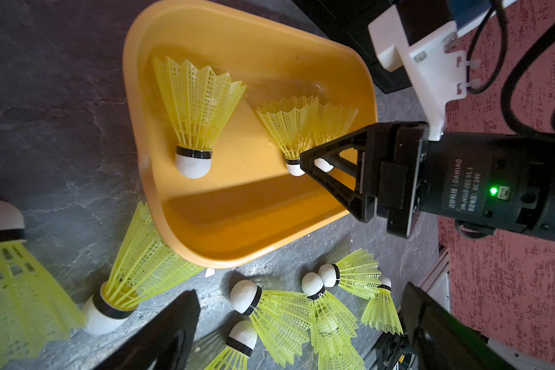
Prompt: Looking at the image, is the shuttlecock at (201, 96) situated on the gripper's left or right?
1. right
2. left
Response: 2. left

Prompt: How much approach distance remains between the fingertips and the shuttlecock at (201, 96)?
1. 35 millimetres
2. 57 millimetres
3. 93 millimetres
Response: 3. 93 millimetres

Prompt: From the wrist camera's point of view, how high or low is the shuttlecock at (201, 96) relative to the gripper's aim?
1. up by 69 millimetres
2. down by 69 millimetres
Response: 1. up by 69 millimetres

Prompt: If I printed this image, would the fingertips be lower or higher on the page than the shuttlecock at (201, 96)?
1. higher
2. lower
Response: 2. lower

